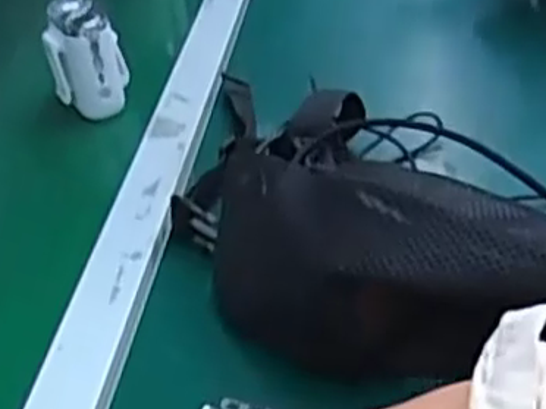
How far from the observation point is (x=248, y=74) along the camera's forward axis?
4.691 feet

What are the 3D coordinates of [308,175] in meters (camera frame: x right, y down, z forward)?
(0.020, -0.017, 0.530)

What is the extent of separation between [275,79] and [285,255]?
94.0cm

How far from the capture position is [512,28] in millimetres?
898

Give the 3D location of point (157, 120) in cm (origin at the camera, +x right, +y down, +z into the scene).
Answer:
(-9.3, -6.8, 75.8)

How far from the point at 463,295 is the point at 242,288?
139mm

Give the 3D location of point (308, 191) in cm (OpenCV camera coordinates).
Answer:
(2.0, -0.8, 52.4)

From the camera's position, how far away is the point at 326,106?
647 millimetres

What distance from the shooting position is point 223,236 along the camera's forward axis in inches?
21.52

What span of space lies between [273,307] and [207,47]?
0.352 metres

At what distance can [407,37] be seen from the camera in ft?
4.559

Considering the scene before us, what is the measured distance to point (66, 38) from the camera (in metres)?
0.726

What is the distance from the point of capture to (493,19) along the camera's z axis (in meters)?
0.875

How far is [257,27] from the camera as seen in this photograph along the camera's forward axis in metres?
1.353

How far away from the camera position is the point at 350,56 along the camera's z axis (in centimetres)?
141.5
